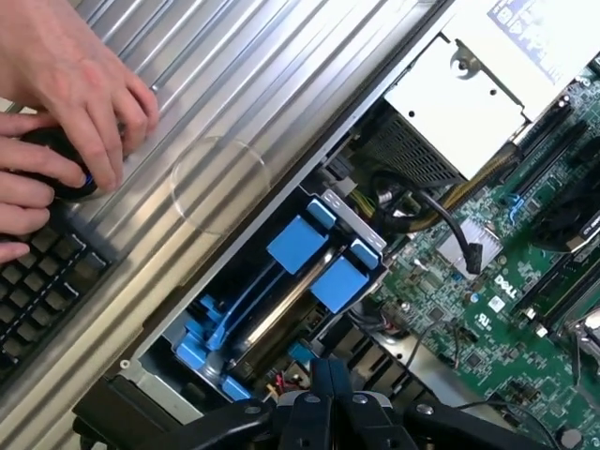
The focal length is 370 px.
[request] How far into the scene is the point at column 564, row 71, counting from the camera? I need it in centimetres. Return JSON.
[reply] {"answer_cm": 18.6}
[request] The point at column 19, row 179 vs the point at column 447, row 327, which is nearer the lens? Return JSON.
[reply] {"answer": "point at column 19, row 179"}
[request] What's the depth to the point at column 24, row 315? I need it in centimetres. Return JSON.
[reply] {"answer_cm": 32.6}
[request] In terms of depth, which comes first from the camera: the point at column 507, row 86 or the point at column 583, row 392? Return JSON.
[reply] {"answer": "point at column 507, row 86"}
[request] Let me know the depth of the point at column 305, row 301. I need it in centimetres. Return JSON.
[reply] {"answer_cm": 21.0}
